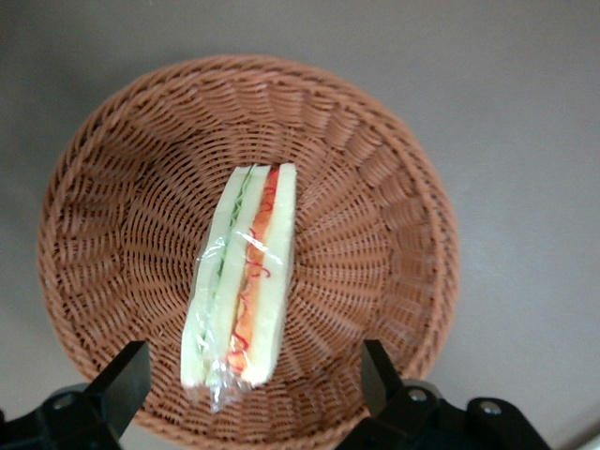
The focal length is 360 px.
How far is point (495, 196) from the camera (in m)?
0.291
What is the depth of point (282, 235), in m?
0.220
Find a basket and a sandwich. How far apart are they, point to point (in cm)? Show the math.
Basket: at (123, 158), depth ≈ 25.9 cm
Sandwich: at (247, 281), depth ≈ 20.4 cm
Offset in the image plane ≈ 12.6 cm
Depth offset = 25.9 − 20.4 = 5.5 cm
Straight-line distance = √(offset in the image plane² + depth offset²) = √(12.6² + 5.5²) = 13.7 cm
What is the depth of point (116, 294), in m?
0.296
